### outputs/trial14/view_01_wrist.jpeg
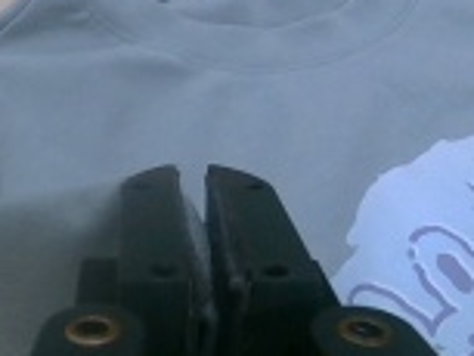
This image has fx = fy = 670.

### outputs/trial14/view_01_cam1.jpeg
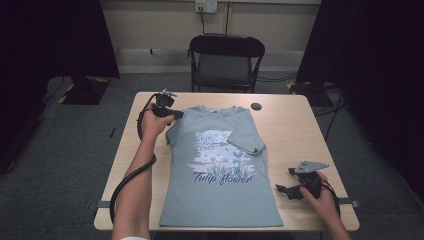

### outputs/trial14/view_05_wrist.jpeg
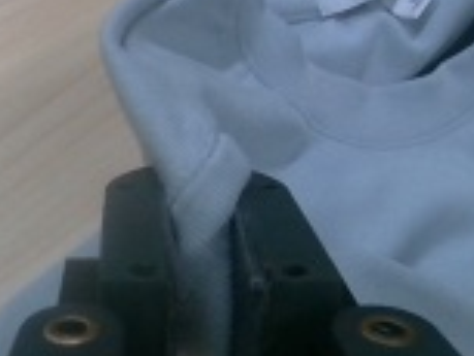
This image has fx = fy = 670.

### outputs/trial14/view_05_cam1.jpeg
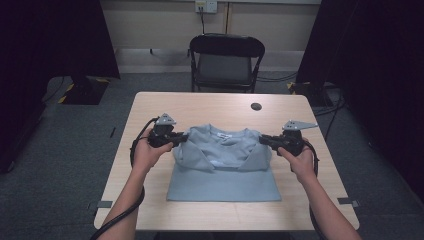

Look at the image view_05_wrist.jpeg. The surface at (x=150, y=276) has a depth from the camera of 8 cm.
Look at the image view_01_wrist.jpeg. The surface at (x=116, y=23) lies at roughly 24 cm from the camera.
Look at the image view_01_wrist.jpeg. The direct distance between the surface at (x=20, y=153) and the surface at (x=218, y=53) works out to 8 cm.
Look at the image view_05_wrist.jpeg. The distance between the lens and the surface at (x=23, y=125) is 24 cm.
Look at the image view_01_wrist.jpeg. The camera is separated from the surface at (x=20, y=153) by 22 cm.
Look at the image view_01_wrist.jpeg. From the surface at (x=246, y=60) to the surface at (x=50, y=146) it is 8 cm.
